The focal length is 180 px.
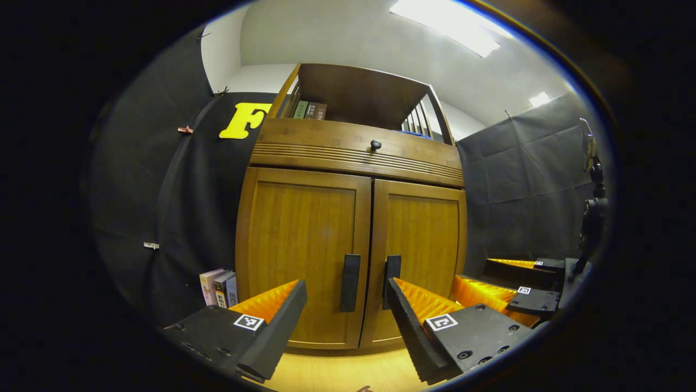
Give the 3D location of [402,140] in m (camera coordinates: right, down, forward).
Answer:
(0.150, -0.177, 0.435)

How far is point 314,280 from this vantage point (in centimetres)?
33.1

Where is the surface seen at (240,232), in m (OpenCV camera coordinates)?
(-0.225, 0.083, 0.312)

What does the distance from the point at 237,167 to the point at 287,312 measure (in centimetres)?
85.6

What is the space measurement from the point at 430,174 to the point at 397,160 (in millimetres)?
101

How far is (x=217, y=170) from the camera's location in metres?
0.691

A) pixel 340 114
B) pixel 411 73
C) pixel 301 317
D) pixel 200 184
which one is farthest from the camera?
pixel 411 73

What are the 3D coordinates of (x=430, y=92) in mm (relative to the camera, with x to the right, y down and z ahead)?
(381, -545, 591)

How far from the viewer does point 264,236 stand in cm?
33.1

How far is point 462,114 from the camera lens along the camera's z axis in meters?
1.801

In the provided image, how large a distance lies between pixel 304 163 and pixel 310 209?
0.385 feet

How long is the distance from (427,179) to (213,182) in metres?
0.902

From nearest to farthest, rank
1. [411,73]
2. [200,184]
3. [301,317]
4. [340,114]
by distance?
[301,317] → [200,184] → [340,114] → [411,73]

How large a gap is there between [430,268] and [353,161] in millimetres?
357

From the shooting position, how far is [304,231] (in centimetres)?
35.1

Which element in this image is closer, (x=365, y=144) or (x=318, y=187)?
(x=318, y=187)

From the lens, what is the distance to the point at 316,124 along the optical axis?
411 millimetres

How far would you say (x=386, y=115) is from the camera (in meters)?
0.849

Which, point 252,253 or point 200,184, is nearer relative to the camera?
point 252,253

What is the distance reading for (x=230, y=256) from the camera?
2.067ft

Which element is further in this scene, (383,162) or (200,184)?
(200,184)

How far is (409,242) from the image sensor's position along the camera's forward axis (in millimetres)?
375

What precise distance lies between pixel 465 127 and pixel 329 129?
2247mm
